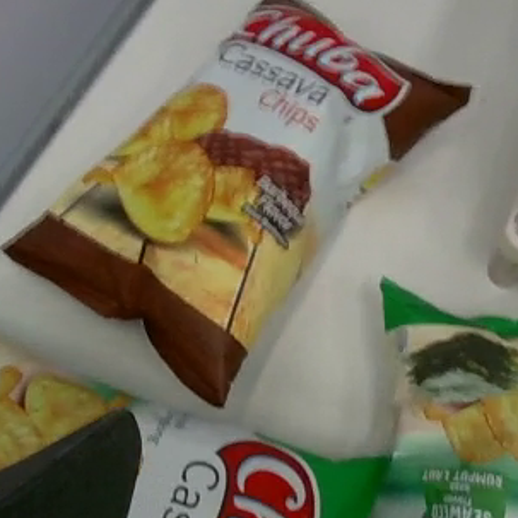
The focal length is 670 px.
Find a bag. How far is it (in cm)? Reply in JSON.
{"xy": [190, 235], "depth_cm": 37.1}
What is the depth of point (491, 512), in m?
0.34
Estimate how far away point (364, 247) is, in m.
0.47
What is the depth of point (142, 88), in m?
0.49
